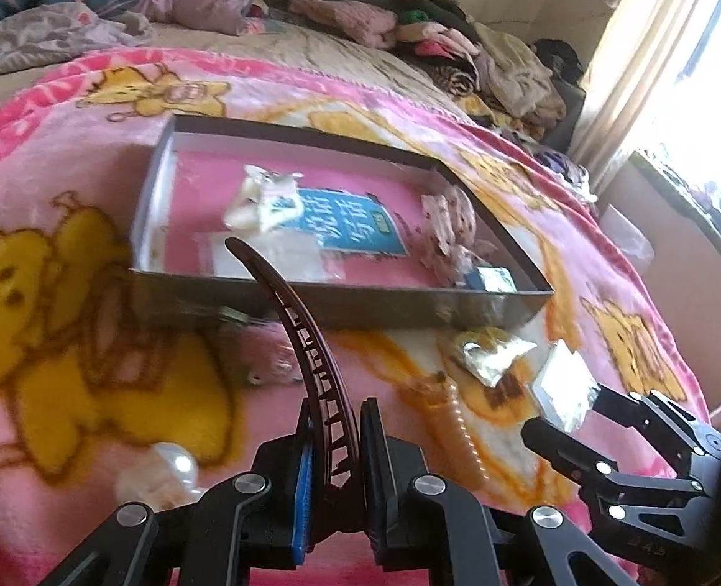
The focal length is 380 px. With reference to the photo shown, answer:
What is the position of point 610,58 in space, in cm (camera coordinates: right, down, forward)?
(129.6, -122.8, 137.8)

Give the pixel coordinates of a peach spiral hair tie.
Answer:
[456,421]

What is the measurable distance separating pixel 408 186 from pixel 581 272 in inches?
10.97

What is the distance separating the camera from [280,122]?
0.441m

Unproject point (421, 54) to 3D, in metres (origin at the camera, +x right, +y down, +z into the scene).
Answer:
(0.288, -1.090, 1.491)

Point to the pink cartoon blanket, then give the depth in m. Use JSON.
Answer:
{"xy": [27, 327], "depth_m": 0.147}

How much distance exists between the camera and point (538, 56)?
66.48 inches

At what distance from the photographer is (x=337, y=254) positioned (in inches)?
11.21

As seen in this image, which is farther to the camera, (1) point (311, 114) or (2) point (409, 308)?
(1) point (311, 114)

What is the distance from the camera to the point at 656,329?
481mm

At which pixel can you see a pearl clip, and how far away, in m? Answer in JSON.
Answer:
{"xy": [167, 470], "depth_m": 0.122}

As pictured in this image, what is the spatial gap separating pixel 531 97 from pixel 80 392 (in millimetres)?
1953

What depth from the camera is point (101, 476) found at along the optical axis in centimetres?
12.7

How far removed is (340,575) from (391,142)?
52.8cm

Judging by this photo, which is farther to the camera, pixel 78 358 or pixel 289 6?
pixel 289 6

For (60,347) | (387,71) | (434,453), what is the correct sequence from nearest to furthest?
(60,347) → (434,453) → (387,71)

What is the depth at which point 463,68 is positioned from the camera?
1486mm

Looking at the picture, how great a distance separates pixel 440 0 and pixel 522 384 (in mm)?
2105

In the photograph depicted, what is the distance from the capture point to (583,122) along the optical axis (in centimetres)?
159.0

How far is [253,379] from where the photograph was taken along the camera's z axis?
18.5 cm

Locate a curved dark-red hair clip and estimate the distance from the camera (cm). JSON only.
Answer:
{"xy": [298, 340], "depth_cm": 11.1}
